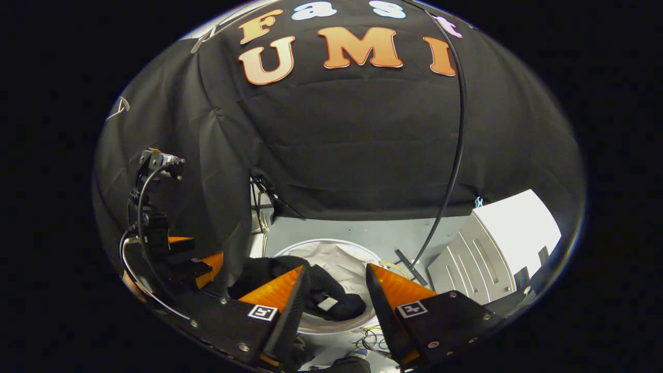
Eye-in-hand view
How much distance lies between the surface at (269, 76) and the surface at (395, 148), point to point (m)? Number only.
0.786
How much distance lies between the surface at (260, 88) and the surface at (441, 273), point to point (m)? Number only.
1.375
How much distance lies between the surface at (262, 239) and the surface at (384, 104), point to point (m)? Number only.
1.257
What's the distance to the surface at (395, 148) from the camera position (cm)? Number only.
78.2
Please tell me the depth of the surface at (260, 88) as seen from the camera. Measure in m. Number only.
0.650
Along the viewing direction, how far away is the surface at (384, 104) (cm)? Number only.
63.9
